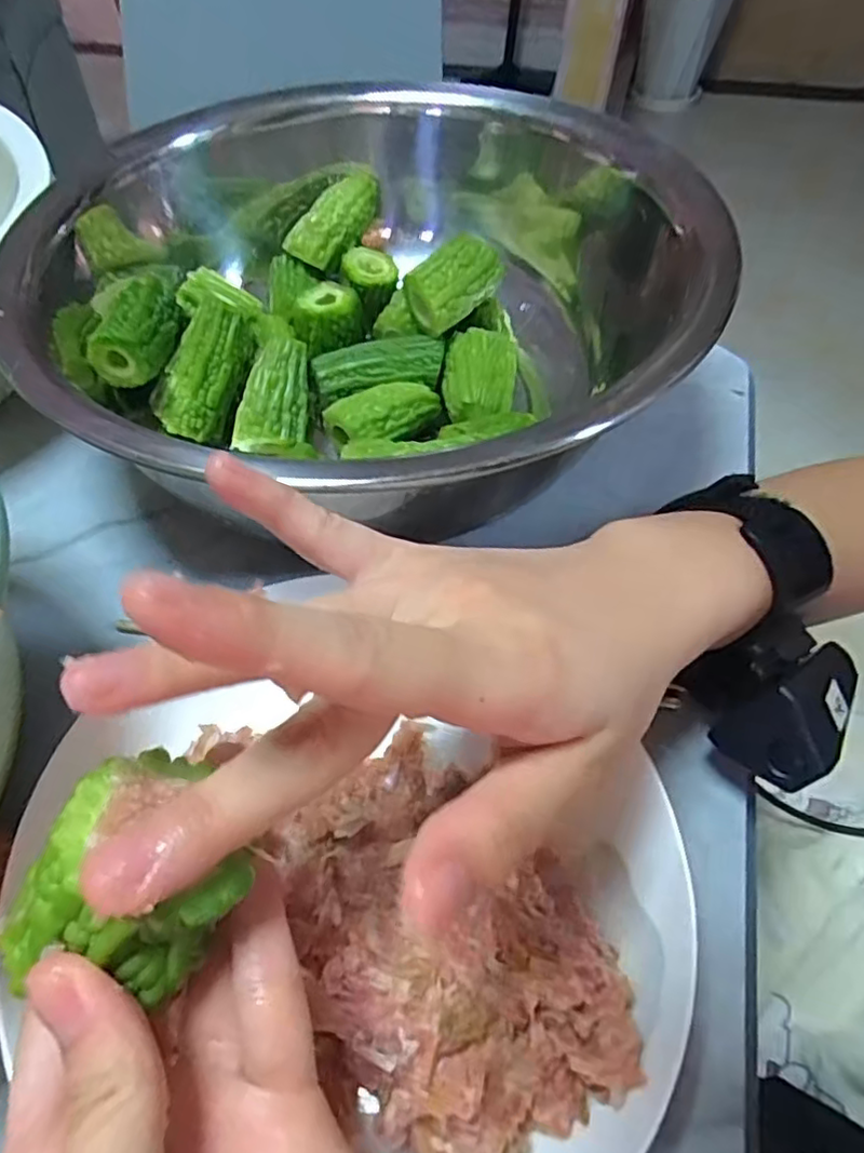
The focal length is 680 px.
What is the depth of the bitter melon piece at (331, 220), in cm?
41.1
